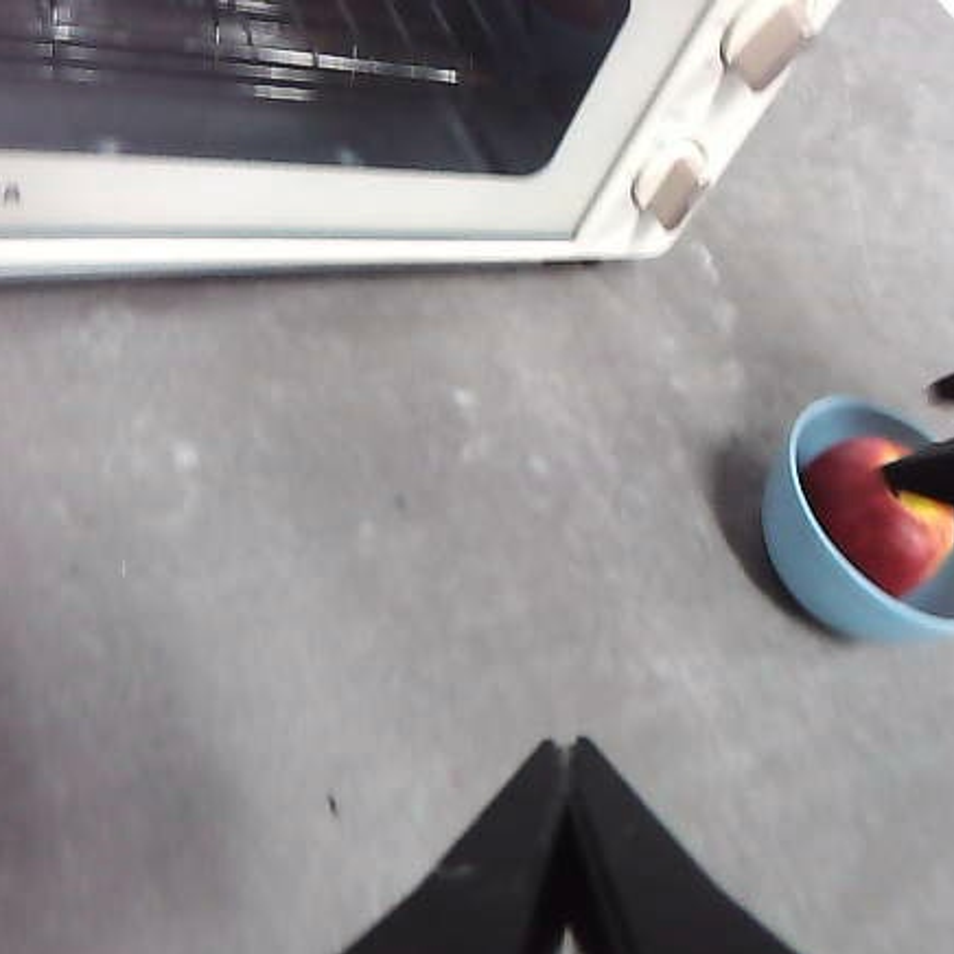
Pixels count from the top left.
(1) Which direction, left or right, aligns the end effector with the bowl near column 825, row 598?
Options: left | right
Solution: right
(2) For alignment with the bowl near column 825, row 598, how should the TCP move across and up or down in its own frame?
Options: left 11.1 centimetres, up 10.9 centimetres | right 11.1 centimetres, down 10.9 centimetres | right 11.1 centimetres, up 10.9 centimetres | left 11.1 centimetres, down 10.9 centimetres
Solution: right 11.1 centimetres, down 10.9 centimetres
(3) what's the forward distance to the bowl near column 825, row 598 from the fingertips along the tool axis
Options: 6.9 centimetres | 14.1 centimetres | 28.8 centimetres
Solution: 28.8 centimetres
